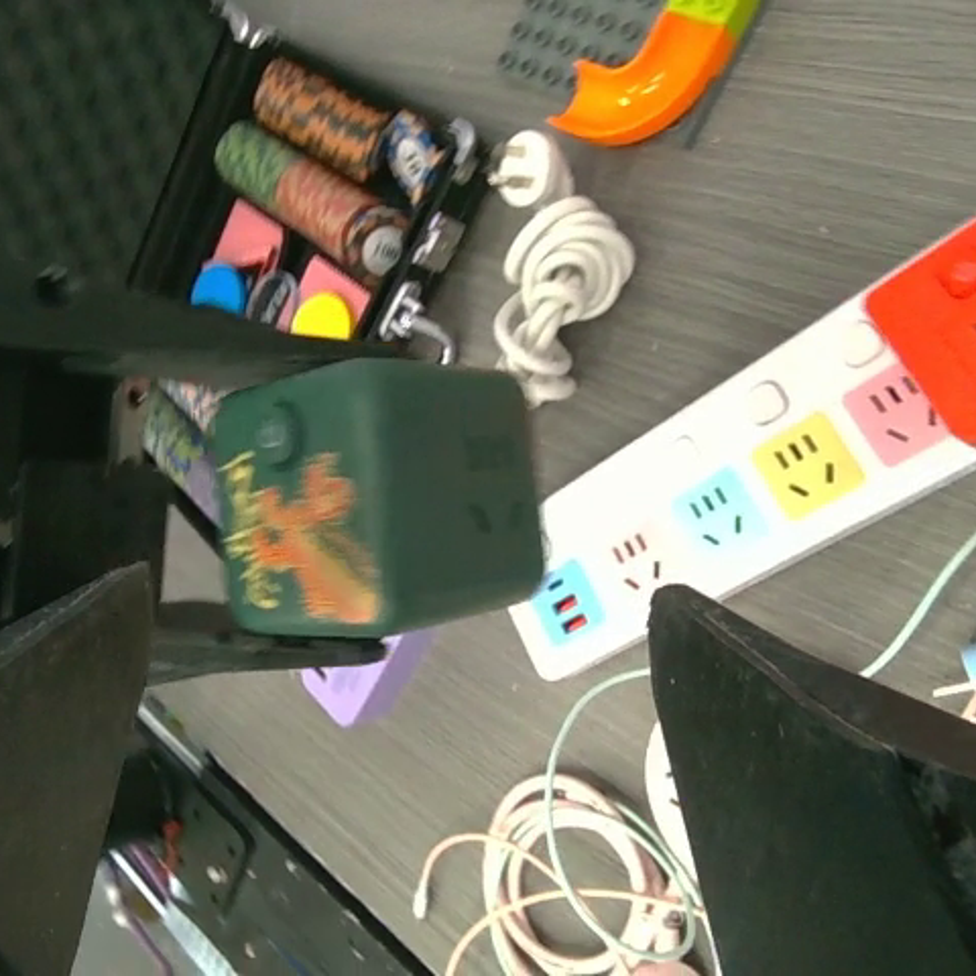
Reading the picture like a line of English text, which of the long white plastic power strip at (682, 513) or the white plug at (533, 173) would you reach last? the long white plastic power strip
If a box is put right beside the long white plastic power strip at (682, 513) on its left-hand side in the picture, is it horizontally closer to the white plug at (533, 173) than the long white plastic power strip at (682, 513) is? yes
